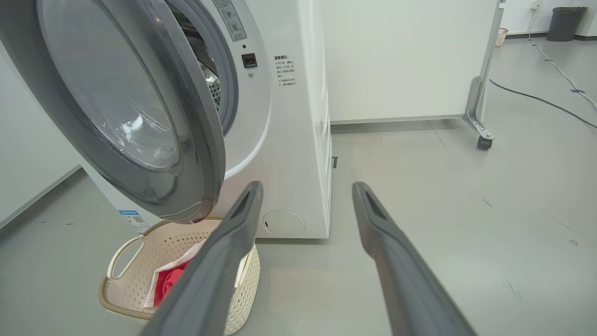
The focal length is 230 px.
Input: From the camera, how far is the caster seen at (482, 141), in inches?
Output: 33.9
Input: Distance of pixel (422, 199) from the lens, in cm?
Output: 70.3
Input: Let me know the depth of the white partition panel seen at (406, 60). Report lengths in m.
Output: 0.909
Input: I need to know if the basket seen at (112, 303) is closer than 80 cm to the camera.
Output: yes
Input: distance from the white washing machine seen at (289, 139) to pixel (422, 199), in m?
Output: 0.507
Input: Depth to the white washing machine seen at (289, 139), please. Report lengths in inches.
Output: 17.4
